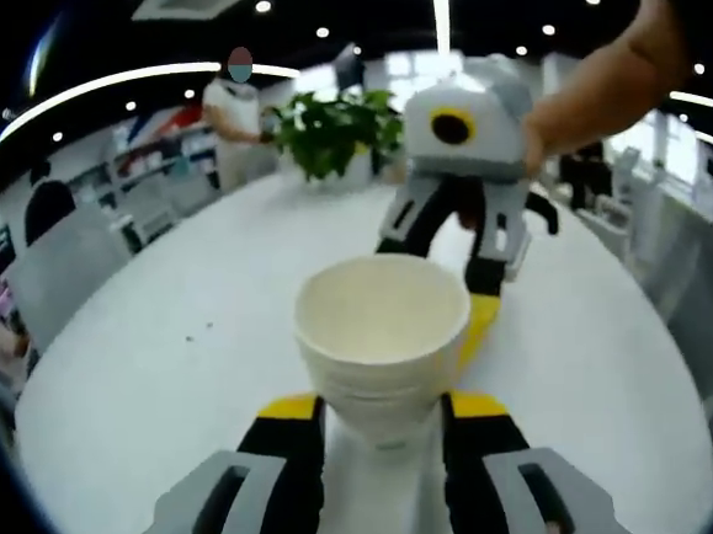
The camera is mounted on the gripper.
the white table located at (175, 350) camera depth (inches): 9.9
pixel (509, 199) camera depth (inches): 5.7
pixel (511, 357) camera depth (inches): 7.5
